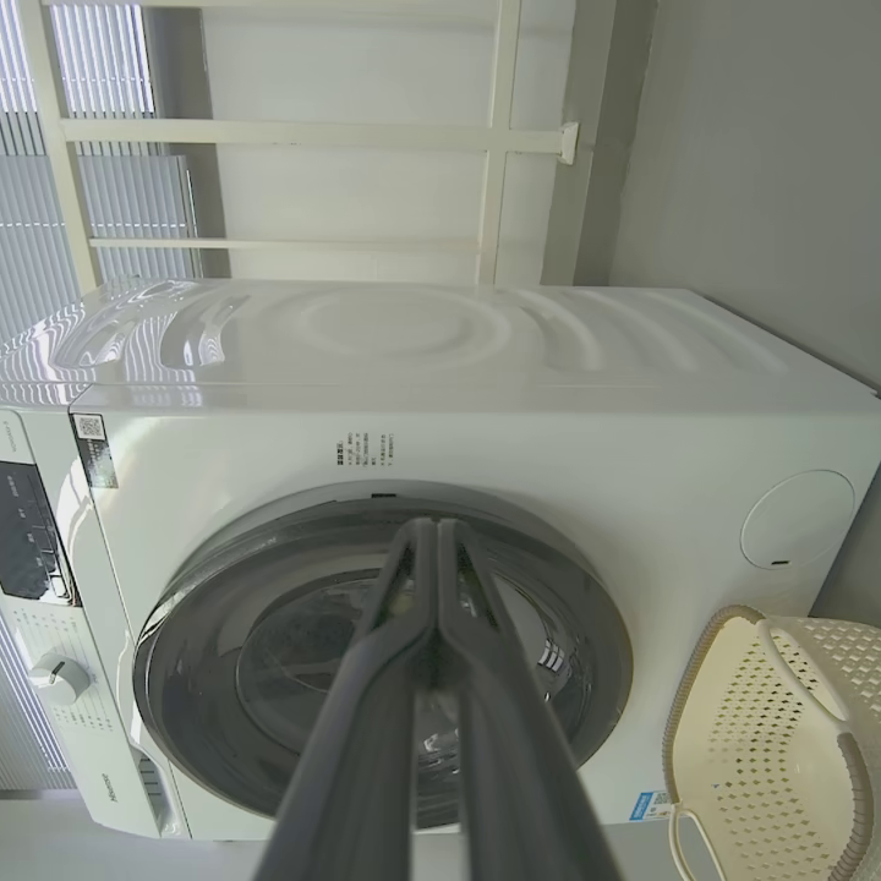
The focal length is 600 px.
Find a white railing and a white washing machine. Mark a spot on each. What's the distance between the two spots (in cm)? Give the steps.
White railing: pixel (492, 138), depth ~ 104.0 cm
White washing machine: pixel (198, 442), depth ~ 45.0 cm
Offset across the image ~ 59.8 cm
Depth offset = 104.0 - 45.0 = 59.0 cm
Straight-line distance = sqrt(offset across the image**2 + depth offset**2) = sqrt(59.8**2 + 59.0**2) = 84.0 cm
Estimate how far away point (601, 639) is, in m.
0.507
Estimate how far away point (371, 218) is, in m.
1.126
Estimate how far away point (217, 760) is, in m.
0.581
